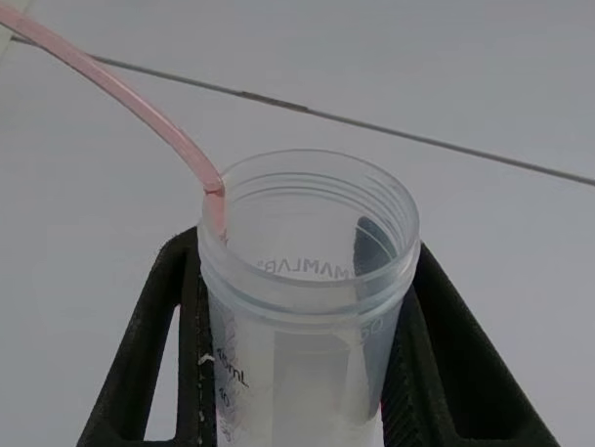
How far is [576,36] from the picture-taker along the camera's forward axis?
1.609 ft

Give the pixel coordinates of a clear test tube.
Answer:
(308, 302)

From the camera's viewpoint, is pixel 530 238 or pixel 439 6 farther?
pixel 439 6

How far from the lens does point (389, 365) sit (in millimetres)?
146

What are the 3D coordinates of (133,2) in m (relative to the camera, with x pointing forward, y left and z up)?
(0.432, 0.111, 0.148)

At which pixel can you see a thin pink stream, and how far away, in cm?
(50, 38), 39.9 cm

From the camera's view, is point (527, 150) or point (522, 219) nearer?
point (522, 219)

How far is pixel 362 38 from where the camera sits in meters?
0.452

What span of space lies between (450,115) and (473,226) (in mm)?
81

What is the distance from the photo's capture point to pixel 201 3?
1.450 ft

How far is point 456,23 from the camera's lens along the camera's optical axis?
1.558 feet

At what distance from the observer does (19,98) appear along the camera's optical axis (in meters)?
0.380

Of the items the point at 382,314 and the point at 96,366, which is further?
the point at 96,366

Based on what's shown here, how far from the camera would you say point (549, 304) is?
381mm

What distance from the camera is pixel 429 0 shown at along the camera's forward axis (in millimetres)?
480

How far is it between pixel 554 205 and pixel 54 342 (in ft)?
1.022

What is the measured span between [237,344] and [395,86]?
33.1 cm

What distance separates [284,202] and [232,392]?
0.168 ft

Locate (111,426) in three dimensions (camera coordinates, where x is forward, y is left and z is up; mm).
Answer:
(107, 33, -36)
